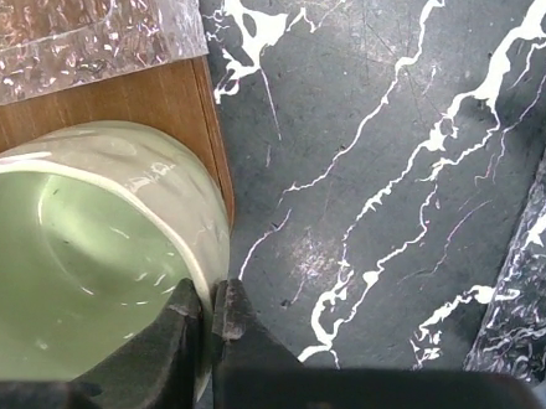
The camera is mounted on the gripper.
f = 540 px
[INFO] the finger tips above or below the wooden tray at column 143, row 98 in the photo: below
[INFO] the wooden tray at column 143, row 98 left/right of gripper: left
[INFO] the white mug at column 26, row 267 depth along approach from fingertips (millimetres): 29
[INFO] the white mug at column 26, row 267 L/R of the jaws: left
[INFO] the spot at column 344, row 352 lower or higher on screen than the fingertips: lower
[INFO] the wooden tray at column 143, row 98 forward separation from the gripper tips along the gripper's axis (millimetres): 87
